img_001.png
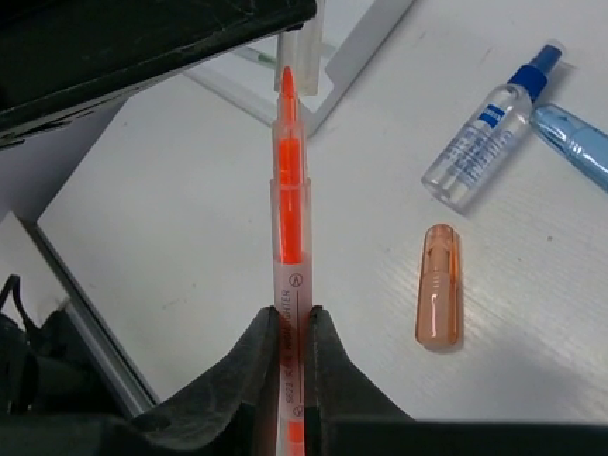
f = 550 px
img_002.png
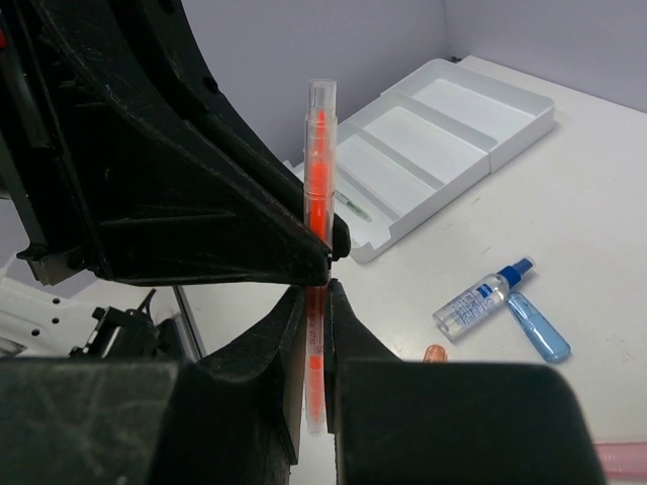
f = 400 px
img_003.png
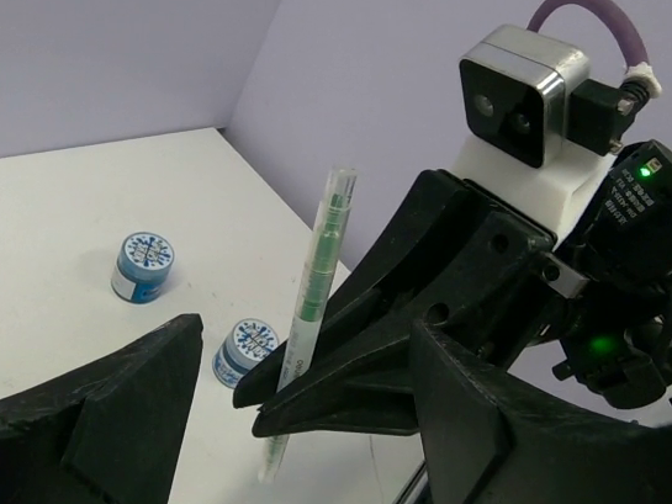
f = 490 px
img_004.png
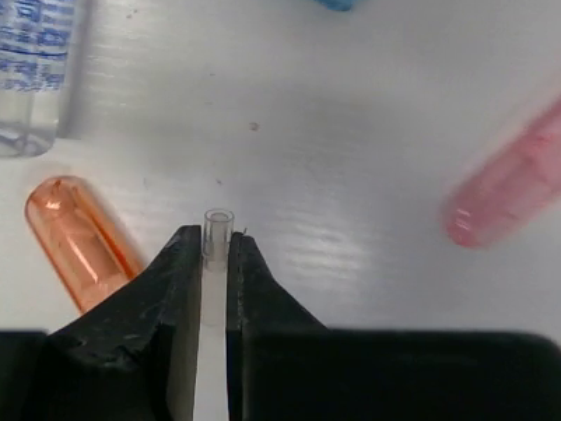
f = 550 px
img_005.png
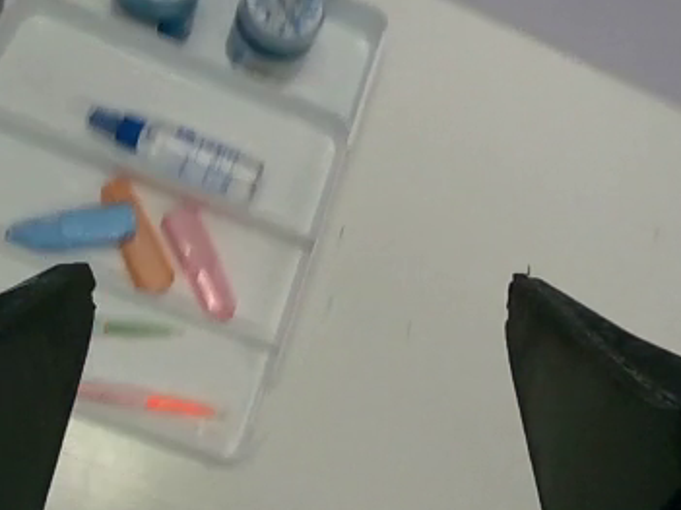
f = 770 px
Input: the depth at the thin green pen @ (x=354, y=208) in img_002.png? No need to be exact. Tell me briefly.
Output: Depth: 62 cm.
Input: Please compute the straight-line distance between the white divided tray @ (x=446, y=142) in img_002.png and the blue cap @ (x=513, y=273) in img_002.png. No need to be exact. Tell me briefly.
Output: 28 cm or so.
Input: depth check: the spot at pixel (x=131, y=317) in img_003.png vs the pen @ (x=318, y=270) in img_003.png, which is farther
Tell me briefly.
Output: The spot at pixel (x=131, y=317) in img_003.png is further away.
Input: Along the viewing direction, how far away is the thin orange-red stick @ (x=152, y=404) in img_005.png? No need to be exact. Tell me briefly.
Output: Looks like 50 cm.
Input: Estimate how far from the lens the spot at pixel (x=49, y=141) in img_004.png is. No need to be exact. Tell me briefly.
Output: I'd estimate 16 cm.
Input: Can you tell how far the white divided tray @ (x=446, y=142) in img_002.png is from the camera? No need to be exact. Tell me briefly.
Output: Somewhere near 64 cm.
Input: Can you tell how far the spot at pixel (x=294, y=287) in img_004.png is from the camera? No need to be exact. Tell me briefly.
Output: 21 cm from the camera.
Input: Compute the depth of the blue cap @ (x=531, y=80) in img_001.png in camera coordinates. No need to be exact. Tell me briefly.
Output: The depth is 37 cm.
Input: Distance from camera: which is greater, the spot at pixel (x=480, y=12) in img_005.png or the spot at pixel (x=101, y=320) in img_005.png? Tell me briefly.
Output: The spot at pixel (x=480, y=12) in img_005.png is further away.
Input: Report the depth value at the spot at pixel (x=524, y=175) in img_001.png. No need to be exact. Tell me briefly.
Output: I'd estimate 37 cm.
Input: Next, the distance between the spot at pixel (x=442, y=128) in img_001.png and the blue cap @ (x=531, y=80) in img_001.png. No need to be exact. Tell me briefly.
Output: Just about 7 cm.
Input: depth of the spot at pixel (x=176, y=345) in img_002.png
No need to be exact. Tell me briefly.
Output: It's 56 cm away.
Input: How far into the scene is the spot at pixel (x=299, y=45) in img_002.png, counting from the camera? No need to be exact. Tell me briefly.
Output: The depth is 67 cm.
